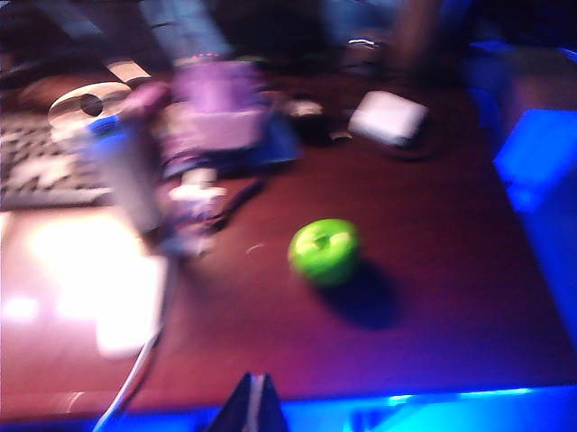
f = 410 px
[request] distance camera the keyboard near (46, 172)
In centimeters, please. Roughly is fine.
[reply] It's about 59 centimeters away.
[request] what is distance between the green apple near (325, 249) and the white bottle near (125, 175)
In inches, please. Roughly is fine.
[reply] Straight line: 10 inches.
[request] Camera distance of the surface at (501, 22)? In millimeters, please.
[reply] 1703 millimeters, roughly.
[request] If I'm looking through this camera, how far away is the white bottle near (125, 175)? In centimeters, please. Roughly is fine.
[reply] Maybe 47 centimeters.
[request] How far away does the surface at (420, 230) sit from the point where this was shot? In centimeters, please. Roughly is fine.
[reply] 57 centimeters from the camera.
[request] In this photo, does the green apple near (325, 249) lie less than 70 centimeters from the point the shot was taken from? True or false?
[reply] True
